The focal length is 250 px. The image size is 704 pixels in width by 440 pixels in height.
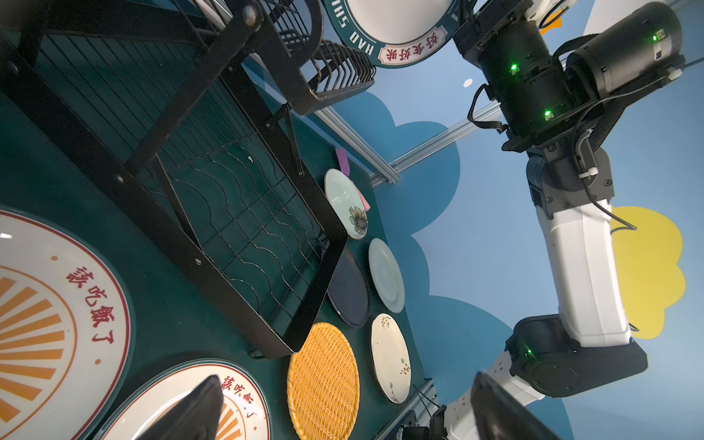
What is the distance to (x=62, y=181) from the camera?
0.23 m

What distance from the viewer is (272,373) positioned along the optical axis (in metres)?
0.35

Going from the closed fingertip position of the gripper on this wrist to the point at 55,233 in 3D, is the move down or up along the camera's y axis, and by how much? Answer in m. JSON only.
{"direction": "up", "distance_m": 0.060}

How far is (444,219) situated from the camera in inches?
34.73

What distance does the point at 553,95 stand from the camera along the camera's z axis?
245 mm

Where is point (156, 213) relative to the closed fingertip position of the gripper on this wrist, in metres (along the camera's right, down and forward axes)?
(-0.179, -0.077, 0.140)

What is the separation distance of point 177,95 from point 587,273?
1.442ft

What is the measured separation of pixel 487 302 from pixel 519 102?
65.8 cm

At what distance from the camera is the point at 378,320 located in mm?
629

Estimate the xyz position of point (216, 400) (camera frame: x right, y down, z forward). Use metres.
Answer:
(-0.045, 0.051, 0.085)

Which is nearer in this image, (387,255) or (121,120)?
(121,120)

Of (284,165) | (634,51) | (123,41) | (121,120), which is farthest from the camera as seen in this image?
(284,165)

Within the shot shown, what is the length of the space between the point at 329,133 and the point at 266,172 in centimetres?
32.6

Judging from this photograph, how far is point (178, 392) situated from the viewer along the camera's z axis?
24.9 cm

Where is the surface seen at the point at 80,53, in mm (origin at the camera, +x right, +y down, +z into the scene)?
(-287, -193, 269)

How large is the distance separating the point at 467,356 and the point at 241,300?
2.522ft

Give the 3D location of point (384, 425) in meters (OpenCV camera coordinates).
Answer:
(0.082, 0.362, 0.529)

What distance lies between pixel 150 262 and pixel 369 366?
45.0cm

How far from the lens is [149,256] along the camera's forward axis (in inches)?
10.70

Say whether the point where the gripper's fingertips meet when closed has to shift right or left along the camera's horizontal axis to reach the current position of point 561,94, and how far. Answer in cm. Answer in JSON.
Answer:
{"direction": "right", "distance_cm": 21.2}

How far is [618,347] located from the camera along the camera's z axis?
0.31 meters

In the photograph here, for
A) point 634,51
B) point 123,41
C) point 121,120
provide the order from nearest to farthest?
point 634,51, point 121,120, point 123,41

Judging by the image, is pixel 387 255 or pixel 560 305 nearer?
pixel 560 305

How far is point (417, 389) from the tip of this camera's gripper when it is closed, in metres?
0.74

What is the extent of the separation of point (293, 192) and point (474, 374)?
0.74 meters

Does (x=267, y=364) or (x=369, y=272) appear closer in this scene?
(x=267, y=364)

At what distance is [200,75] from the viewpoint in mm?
163
